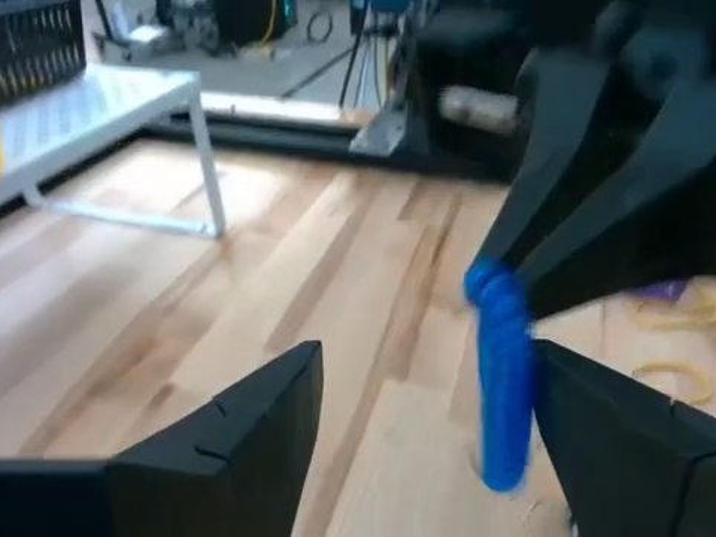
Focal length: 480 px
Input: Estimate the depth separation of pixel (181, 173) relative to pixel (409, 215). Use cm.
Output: 8.4
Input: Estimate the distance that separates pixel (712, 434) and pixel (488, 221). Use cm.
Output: 40.1
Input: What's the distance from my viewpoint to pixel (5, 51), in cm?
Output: 30.8
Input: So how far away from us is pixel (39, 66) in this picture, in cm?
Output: 33.3
